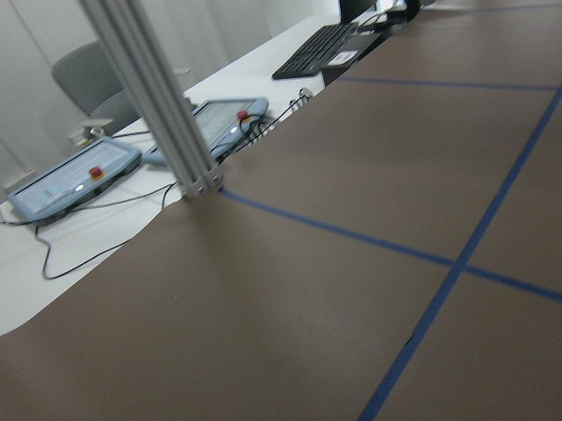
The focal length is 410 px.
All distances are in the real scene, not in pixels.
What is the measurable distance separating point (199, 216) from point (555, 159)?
479 mm

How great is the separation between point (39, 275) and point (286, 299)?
0.559m

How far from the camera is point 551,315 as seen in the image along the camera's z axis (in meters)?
0.347

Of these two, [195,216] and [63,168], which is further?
[63,168]

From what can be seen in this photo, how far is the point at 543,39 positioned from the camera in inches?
32.04

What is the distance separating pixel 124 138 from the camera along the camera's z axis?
1.195 m

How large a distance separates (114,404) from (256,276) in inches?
7.41

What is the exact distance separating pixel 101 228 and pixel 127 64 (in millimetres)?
442

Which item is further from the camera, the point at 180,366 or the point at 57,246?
the point at 57,246

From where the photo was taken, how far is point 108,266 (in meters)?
0.553

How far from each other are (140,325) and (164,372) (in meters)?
0.077

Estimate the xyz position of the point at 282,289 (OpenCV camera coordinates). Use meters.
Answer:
(0.001, 0.085, 0.444)

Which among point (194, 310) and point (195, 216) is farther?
point (195, 216)

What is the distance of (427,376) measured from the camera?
330 millimetres

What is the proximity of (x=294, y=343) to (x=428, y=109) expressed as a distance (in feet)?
1.630

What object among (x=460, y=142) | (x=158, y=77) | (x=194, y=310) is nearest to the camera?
(x=194, y=310)

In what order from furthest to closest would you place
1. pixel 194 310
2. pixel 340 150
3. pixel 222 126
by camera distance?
pixel 222 126
pixel 340 150
pixel 194 310

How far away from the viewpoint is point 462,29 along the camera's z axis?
97.0 centimetres

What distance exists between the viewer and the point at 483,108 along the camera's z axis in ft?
2.159

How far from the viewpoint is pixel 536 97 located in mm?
644

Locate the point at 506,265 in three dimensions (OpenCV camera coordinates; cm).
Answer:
(22.1, 5.2, 40.0)

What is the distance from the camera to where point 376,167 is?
1.948ft

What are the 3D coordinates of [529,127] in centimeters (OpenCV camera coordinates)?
(35.5, -12.1, 58.1)
